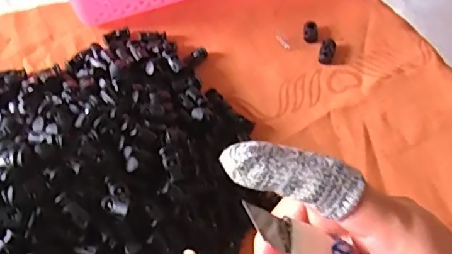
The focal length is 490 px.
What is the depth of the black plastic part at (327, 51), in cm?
48.1
